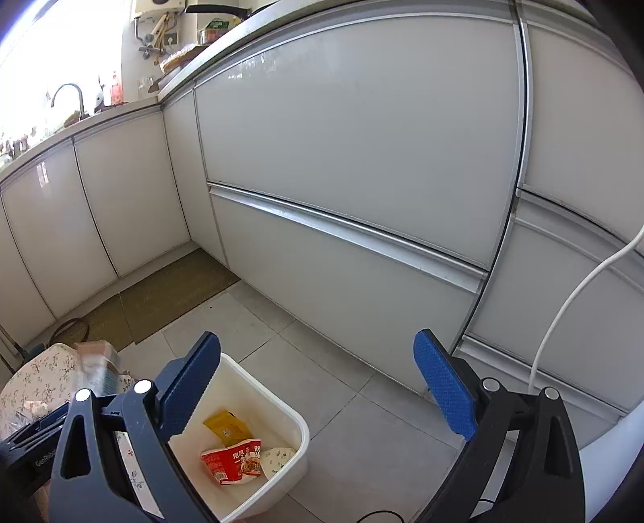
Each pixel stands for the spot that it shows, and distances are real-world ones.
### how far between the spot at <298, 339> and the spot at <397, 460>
~0.430 m

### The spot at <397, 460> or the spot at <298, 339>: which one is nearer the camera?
the spot at <397, 460>

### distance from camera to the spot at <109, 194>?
~0.686 m

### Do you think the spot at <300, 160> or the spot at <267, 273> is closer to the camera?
the spot at <300, 160>

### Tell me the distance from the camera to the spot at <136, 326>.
~0.722 m

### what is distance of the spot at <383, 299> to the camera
~0.388 m

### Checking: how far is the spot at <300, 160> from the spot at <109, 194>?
~0.852 m

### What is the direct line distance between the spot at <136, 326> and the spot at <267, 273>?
~0.584 m

